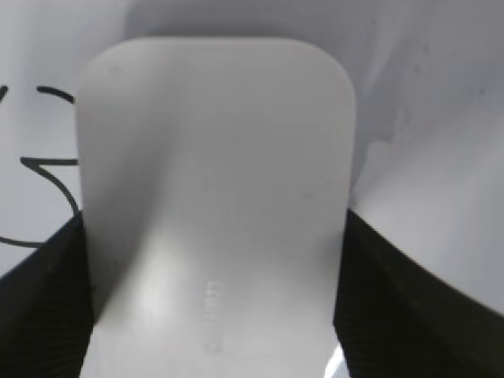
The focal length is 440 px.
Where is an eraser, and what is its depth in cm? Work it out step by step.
Pixel: (213, 216)
Endpoints: (82, 207), (345, 207)
Span in pixels = 345 − 82 = 263 px
Actual span ≈ 6.3 cm
Depth = focal length × actual span ÷ span in pixels = 440 × 6.3 ÷ 263 = 10.5 cm
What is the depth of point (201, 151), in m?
0.103
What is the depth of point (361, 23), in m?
0.128
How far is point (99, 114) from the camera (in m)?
0.100
